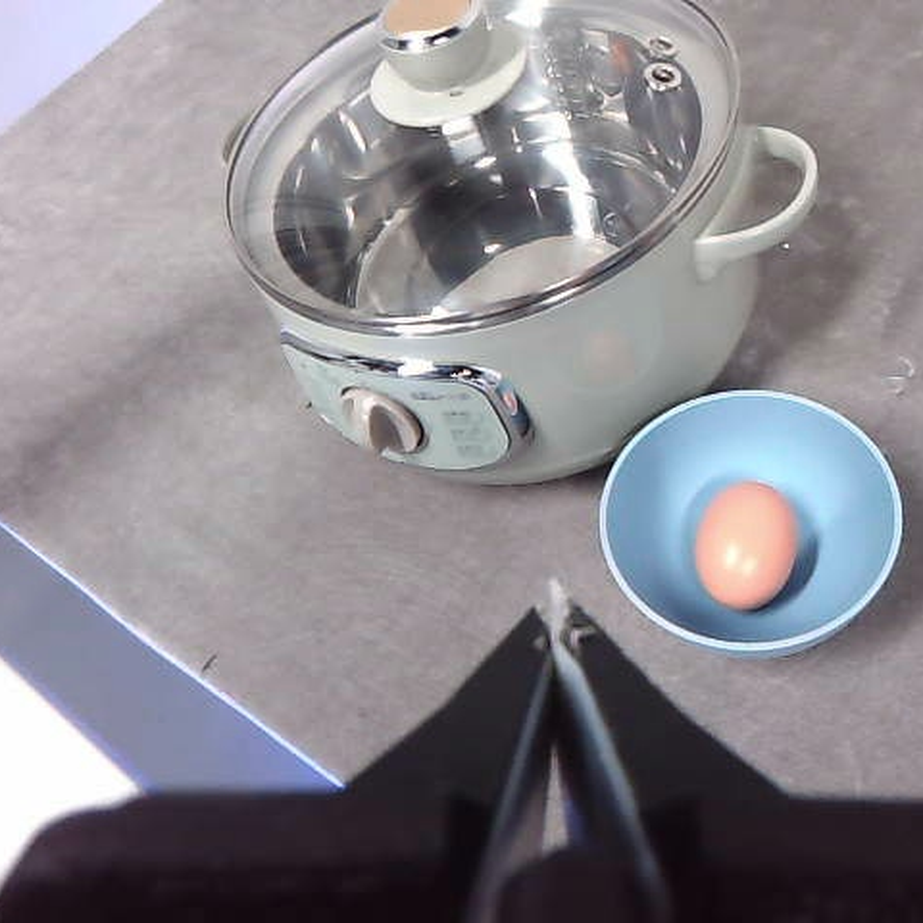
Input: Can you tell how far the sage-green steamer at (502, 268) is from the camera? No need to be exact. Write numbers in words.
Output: Fifty-two centimetres.
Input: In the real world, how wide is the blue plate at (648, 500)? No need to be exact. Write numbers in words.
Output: Twelve centimetres.
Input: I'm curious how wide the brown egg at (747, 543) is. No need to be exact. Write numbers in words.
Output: Four centimetres.
